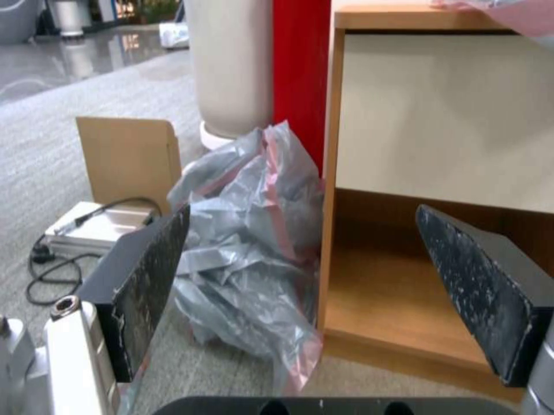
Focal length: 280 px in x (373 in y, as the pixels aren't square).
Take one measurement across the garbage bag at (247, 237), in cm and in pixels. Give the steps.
True span ≈ 44.1 cm
Edges: (242, 136), (255, 355)
Span in the image = sqrt((255 - 242)^2 + (355 - 136)^2) = 219 px
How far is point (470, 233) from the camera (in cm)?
9.6
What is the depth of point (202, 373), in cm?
48.5
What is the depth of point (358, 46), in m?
0.318
